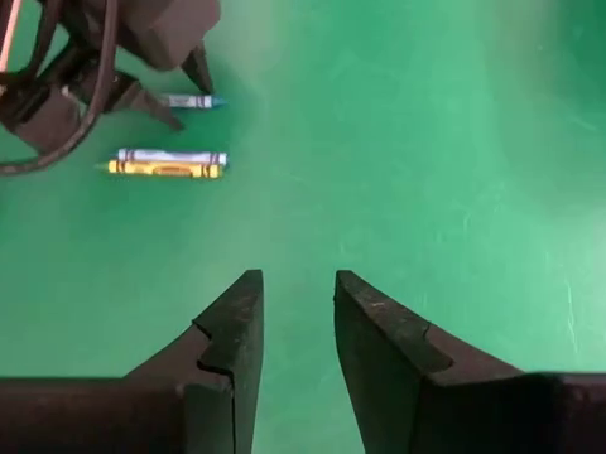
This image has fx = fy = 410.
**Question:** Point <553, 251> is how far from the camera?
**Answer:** about 30.4 cm

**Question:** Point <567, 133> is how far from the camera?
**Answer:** about 33.2 cm

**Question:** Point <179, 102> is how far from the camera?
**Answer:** about 29.8 cm

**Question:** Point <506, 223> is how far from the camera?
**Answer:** about 30.6 cm

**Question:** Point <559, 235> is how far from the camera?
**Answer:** about 30.8 cm

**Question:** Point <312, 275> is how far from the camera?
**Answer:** about 28.0 cm

